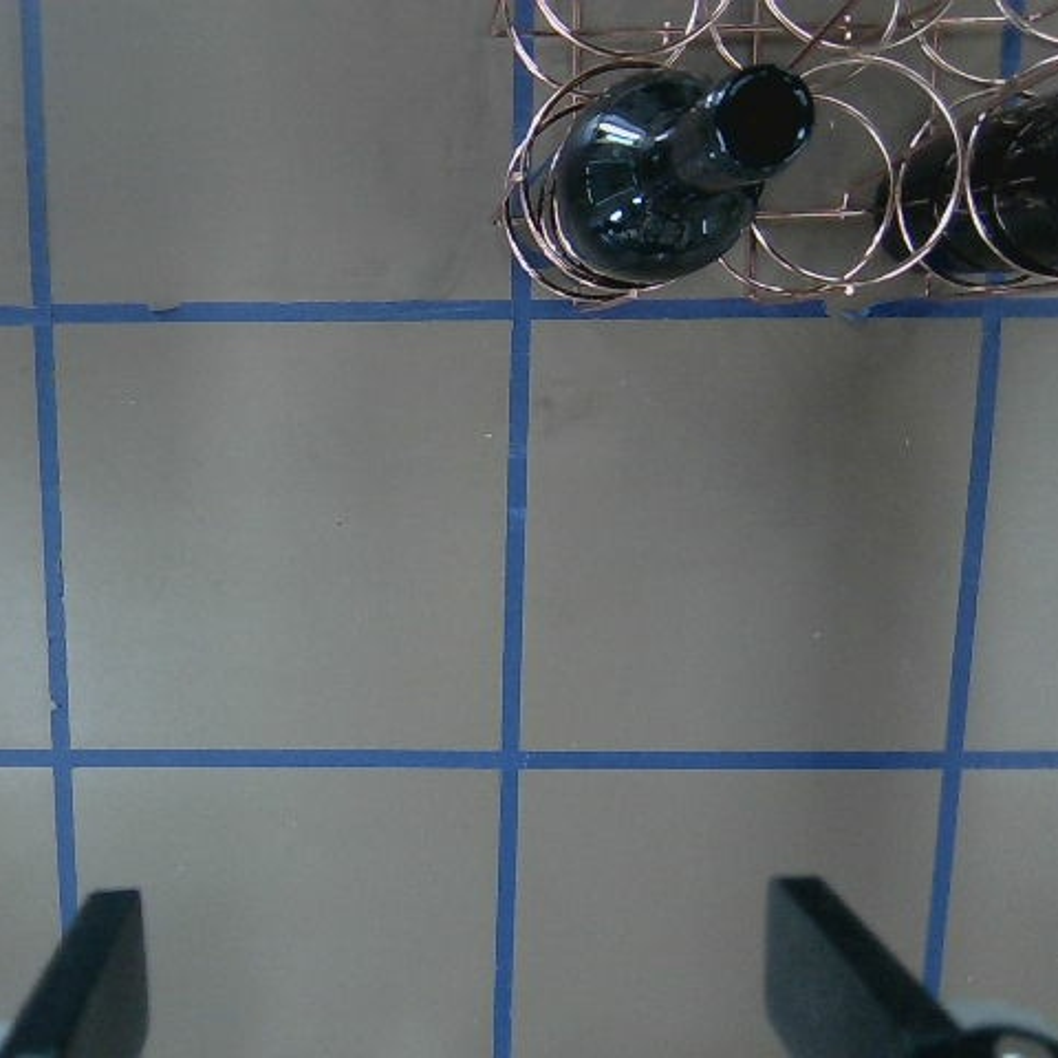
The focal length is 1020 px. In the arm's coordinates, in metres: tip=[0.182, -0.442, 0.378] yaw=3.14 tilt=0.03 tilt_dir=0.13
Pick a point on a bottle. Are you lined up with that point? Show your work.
Bottle: at (664, 164)
Where the gripper would land: (420, 568)
Gap right in the picture ≈ 0.077 m
Gap up in the picture ≈ 0.156 m
Picture right, in the arm's axes = (cos(yaw), sin(yaw)) = (cos(3.14), sin(3.14)) = (-1.000, 0.002)
Picture up, in the arm's axes = (-sin(yaw), cos(yaw)) = (-0.002, -1.000)
Move = gap right × picture right + gap up × picture up = 0.077 × (-1.000, 0.002) + 0.156 × (-0.002, -1.000) = (-0.077, -0.156) m
Goal = tip + move = (0.182, -0.442) + (-0.077, -0.156) = (0.105, -0.598) m
Distance to move = √((-0.077)² + (-0.156)²) = 0.174 m
Lined up (within 0.02 m)? 0.174 ≥ 0.02, so no
